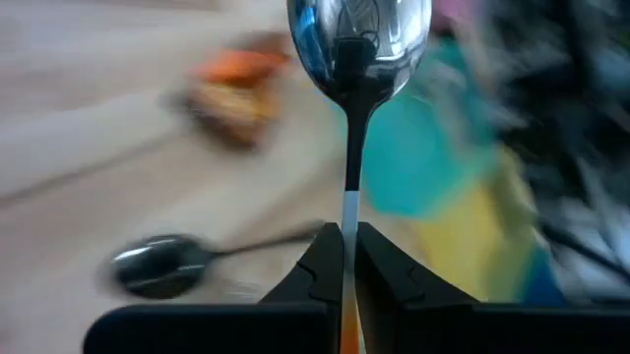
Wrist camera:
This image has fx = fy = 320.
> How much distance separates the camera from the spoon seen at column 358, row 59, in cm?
It's 9.0 centimeters away.
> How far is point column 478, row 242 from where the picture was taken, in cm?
That's 56.3 centimeters.
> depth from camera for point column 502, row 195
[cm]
The camera is 59.8 centimeters from point column 502, row 195.
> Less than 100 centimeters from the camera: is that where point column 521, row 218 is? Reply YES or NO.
YES.
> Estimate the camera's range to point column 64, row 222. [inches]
7.9 inches, roughly.
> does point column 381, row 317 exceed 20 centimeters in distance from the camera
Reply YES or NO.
NO.
